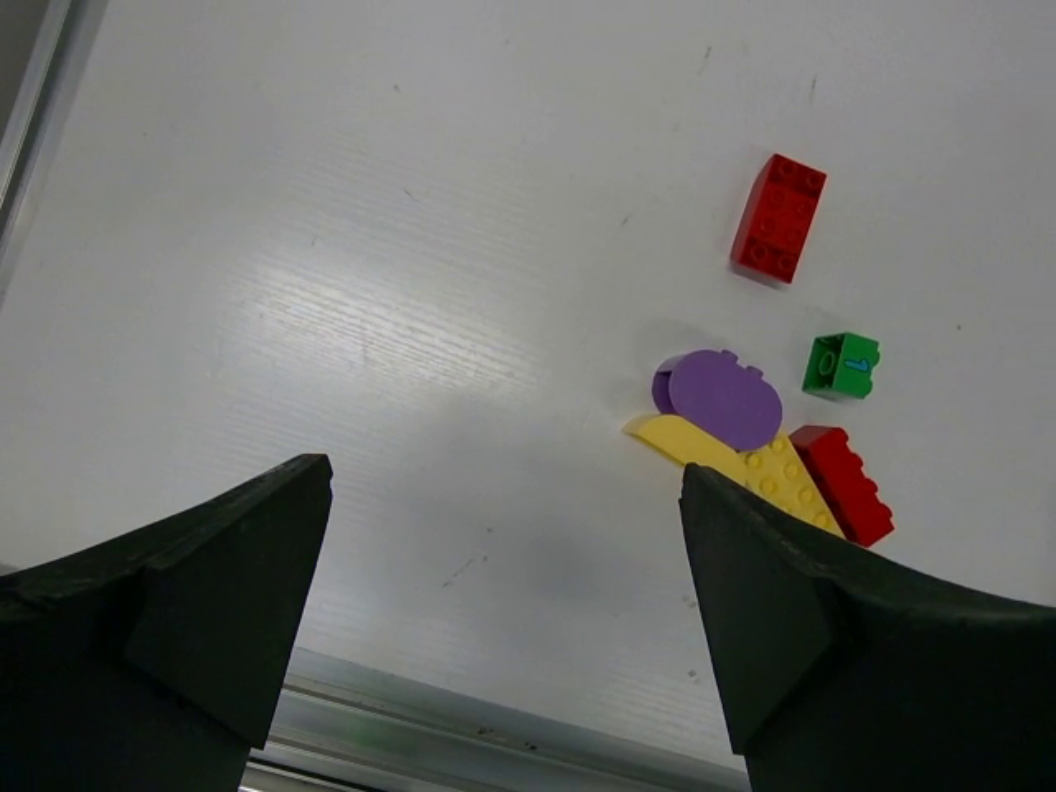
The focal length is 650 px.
Question: 0.048 m wide hole, the small green brick pass or not
Answer yes or no.
Answer: Yes

Question: The purple round lego near (720, 395), length end to end? Answer in a sentence.
Answer: The length of the purple round lego near (720, 395) is about 0.067 m.

Question: What gripper opening do I need for the purple round lego near (720, 395)? Answer in a sentence.
Answer: The true width of the purple round lego near (720, 395) is 0.039 m.

Question: In three-dimensional space, how far apart are the small green brick near (845, 358) and the yellow lego near (672, 436)? Answer in a sentence.
Answer: The distance of the small green brick near (845, 358) from the yellow lego near (672, 436) is about 0.101 m.

Question: Estimate depth: the yellow lego near (672, 436). Answer in a sentence.
Answer: The range from the camera to the yellow lego near (672, 436) is 0.326 m.

Question: I'd like the distance from the camera to the small green brick. Answer in a sentence.
Answer: The small green brick is at a depth of 0.335 m.

